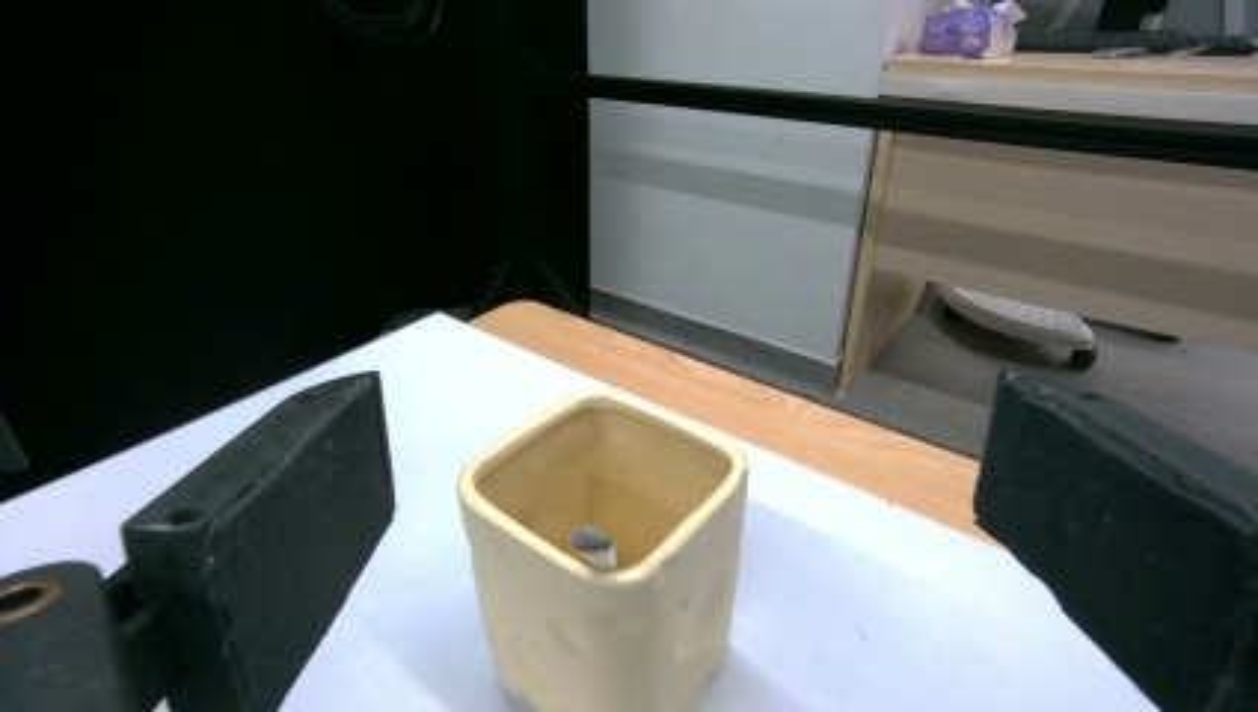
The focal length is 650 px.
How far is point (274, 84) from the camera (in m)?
1.241
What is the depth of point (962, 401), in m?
1.499
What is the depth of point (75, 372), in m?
1.132
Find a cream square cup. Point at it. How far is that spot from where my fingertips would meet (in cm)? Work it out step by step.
Where the fingertips would meet: pixel (678, 392), depth ~ 11.2 cm
Cream square cup: pixel (609, 639), depth ~ 19.3 cm
Forward = object depth - fingertip depth = 19.3 - 11.2 = 8.1 cm
Right of the fingertips ~ -1.4 cm
Down from the fingertips ~ 7.9 cm
Distance = sqrt(forward**2 + right**2 + down**2) = sqrt(8.1**2 + (-1.4)**2 + 7.9**2) = 11.4 cm
